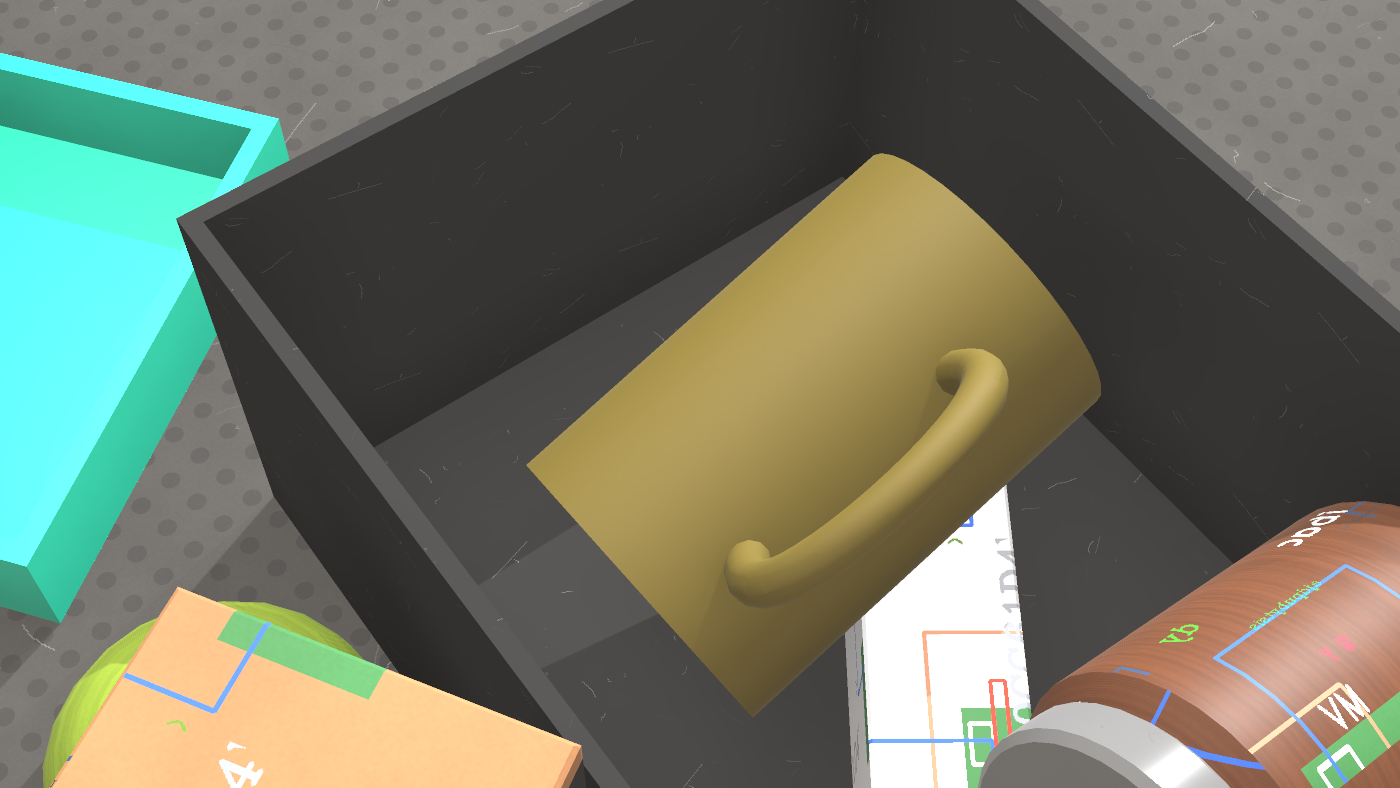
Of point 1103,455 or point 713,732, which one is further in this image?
point 1103,455

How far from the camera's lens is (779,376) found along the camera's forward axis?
1.357 feet

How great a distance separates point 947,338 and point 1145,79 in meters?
0.232

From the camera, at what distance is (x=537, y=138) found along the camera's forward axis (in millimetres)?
473

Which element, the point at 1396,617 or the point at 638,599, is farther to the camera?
the point at 638,599

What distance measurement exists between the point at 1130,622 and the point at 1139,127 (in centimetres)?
13.3

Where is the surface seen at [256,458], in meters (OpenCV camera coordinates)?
(-0.123, 0.018, 0.526)

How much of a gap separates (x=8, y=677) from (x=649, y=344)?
194mm

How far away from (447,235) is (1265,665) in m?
0.225

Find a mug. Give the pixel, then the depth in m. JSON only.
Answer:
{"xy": [823, 425], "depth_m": 0.410}

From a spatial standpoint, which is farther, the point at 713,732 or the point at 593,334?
the point at 593,334

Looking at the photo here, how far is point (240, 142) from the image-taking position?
0.560m

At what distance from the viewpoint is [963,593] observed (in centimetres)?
44.9

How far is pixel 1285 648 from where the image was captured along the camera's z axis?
14.67 inches

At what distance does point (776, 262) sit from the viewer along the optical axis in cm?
43.4

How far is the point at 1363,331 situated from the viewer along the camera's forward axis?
1.359 feet

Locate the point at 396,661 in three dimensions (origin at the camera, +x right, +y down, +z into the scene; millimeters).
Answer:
(-77, 68, 483)

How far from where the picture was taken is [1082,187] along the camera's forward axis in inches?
18.74
